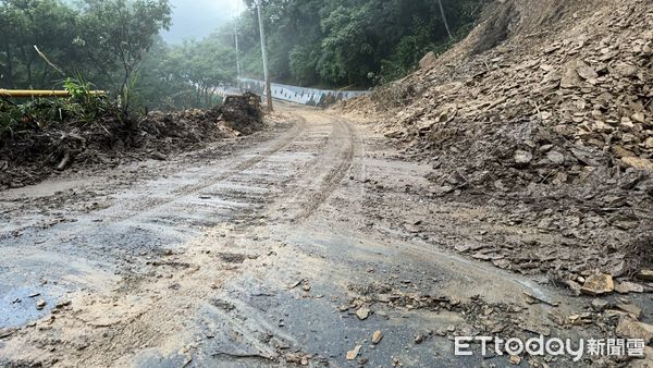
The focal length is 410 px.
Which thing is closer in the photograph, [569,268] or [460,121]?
[569,268]

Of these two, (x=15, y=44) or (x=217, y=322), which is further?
(x=15, y=44)

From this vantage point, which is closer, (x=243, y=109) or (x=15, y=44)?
(x=243, y=109)

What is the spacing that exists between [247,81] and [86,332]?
45.8 meters

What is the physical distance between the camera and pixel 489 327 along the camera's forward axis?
2447 millimetres

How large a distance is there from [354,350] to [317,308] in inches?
17.0

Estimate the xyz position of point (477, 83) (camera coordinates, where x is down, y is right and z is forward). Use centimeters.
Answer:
(-271, 406, 1100)

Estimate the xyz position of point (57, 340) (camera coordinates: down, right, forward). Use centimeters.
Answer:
(88, -151, 229)

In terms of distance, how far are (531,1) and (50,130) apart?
14969 mm

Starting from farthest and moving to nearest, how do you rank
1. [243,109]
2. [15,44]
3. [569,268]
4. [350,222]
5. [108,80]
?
[108,80] > [15,44] > [243,109] > [350,222] > [569,268]

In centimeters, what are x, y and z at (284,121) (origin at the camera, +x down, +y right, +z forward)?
(-235, -157, 1530)

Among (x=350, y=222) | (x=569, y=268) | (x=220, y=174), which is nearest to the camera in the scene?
(x=569, y=268)

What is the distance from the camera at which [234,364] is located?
2.13 meters

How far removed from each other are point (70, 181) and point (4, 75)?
16374mm

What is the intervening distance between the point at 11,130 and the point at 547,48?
11133 mm

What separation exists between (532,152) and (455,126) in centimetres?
254

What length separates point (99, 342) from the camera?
2.26 m

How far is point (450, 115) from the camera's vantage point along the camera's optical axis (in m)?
8.78

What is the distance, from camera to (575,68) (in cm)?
743

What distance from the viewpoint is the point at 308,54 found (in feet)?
105

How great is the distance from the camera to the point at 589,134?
567cm

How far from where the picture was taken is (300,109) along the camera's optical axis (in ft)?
88.5

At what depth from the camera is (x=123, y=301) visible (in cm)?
265
